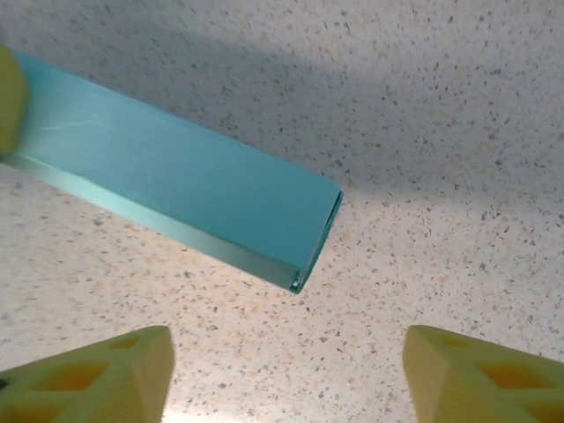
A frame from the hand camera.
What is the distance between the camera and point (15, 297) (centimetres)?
23.3 cm.

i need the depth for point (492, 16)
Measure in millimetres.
230 mm.

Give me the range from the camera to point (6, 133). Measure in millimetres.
109 mm.

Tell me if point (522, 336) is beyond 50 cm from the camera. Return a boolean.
False

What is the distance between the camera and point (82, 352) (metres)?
0.074 m.

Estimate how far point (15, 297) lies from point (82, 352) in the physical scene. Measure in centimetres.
21.2 cm.

